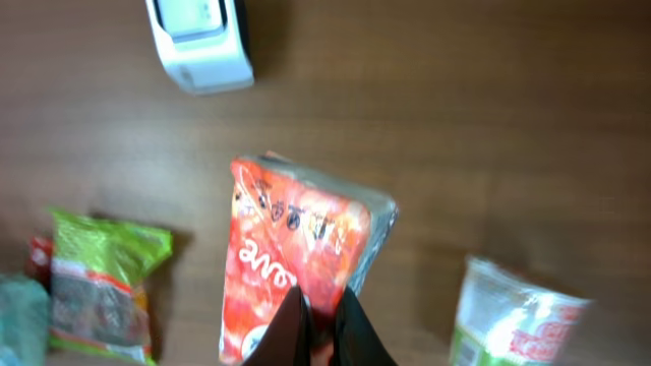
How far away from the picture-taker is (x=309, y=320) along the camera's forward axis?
0.270 ft

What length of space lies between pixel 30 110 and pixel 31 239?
6.48 inches

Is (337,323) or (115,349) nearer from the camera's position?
(337,323)

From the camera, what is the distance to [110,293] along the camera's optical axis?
349 millimetres

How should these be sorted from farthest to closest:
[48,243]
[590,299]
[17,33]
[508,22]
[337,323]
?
[17,33] → [48,243] → [508,22] → [590,299] → [337,323]

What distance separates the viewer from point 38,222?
1.316 ft

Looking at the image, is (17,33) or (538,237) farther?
(17,33)

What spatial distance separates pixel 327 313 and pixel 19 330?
1.439ft

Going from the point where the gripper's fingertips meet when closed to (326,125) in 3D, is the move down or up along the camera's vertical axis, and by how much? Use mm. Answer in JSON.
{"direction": "up", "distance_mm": 98}

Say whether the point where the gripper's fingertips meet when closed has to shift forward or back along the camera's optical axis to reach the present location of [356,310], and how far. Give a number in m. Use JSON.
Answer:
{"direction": "back", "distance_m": 0.019}

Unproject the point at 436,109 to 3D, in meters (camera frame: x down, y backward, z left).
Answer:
(-0.079, -0.358, -0.124)

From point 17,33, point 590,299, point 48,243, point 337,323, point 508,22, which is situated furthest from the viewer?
point 17,33

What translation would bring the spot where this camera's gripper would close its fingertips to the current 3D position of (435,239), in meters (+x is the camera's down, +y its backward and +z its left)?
(0.026, -0.250, -0.119)

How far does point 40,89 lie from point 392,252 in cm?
48.3

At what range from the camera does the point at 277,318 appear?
0.07 m

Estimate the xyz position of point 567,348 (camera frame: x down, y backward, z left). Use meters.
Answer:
(0.163, -0.320, -0.240)

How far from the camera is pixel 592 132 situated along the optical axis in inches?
13.29

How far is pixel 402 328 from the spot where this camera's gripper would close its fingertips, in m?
0.28

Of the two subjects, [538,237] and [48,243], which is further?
[48,243]

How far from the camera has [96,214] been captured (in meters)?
0.39

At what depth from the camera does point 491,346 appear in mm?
262

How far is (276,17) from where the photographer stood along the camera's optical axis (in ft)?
1.28

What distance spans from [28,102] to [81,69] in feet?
0.27

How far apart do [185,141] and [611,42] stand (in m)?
0.48

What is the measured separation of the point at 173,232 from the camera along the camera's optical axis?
1.244 ft

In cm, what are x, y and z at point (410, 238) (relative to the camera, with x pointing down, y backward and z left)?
(6.0, -34.8, -9.3)

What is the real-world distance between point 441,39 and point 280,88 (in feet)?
0.62
